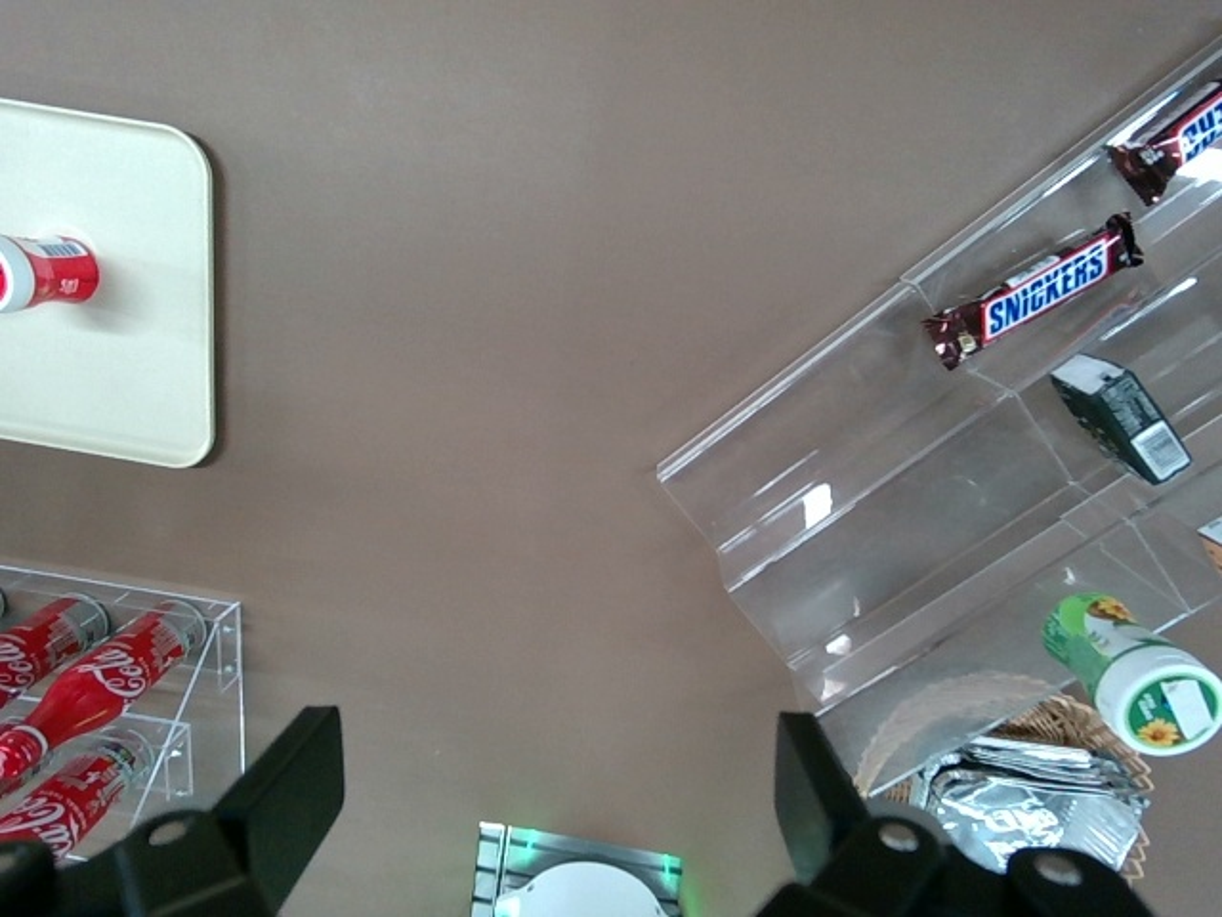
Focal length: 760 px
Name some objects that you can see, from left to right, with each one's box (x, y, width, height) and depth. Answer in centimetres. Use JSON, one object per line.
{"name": "clear plastic bin", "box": [659, 40, 563, 741], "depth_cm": 60.4}
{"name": "snickers chocolate bar", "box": [922, 212, 222, 157], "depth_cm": 50.3}

